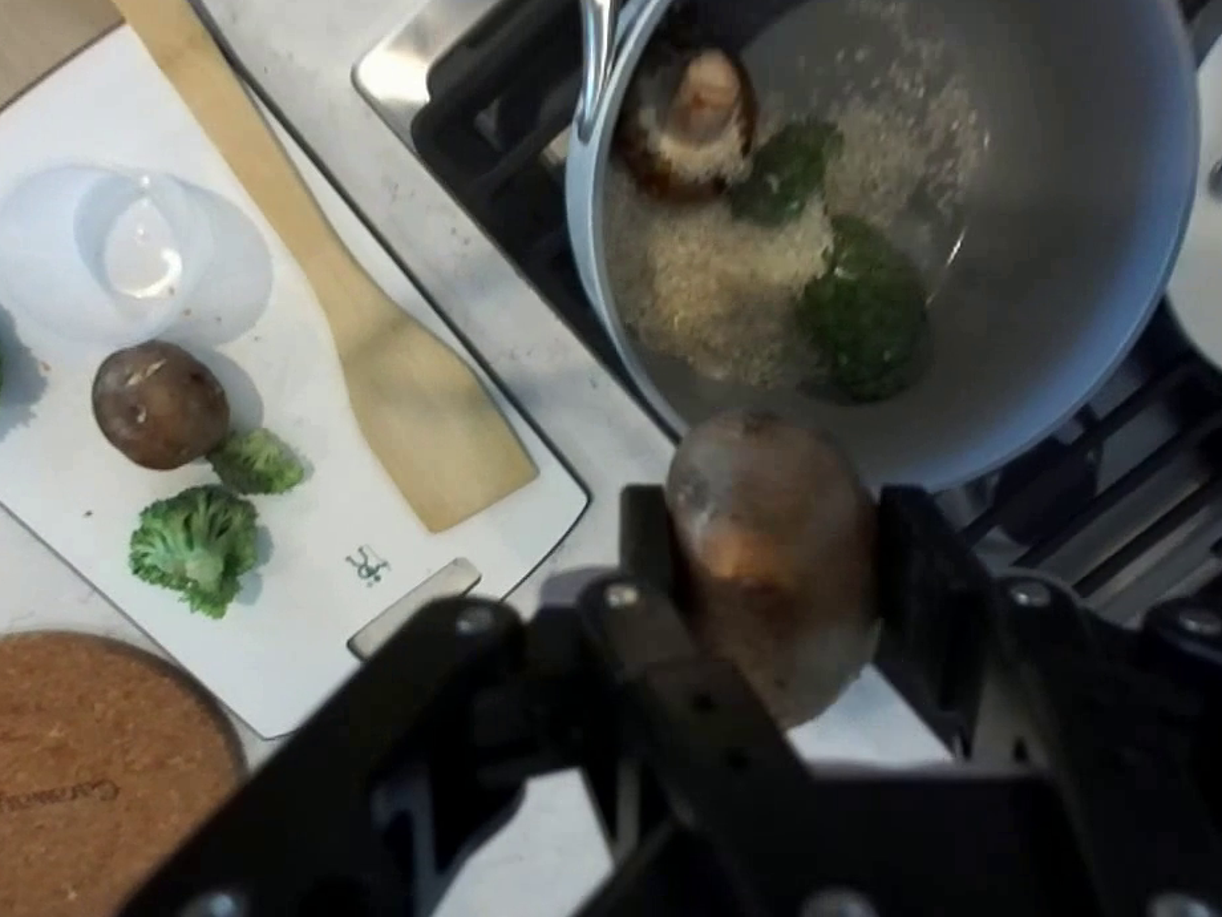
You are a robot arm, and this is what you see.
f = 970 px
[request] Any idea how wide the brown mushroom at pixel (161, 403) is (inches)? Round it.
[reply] Roughly 2 in.
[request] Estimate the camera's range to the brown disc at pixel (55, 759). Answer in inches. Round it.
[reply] Roughly 20 in.
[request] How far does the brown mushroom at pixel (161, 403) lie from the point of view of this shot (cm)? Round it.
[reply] Roughly 39 cm.
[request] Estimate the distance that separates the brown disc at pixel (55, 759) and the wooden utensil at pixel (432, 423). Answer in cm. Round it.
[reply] Roughly 26 cm.
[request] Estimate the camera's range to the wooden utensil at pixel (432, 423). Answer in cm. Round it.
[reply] Roughly 46 cm.
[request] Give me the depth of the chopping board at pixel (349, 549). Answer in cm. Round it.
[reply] Roughly 48 cm.
